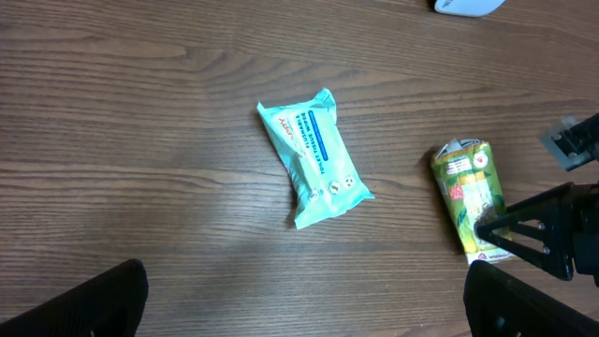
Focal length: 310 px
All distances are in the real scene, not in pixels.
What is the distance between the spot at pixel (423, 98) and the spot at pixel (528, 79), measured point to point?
17.3 centimetres.
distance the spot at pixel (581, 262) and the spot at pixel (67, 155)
43.8 centimetres.
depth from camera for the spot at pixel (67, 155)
26.5 centimetres.
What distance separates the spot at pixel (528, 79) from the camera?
40.8 centimetres.
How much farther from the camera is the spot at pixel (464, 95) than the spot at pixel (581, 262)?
13.8 centimetres.
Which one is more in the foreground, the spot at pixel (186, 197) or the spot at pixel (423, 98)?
The spot at pixel (186, 197).
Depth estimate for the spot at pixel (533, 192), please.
38.4 centimetres.
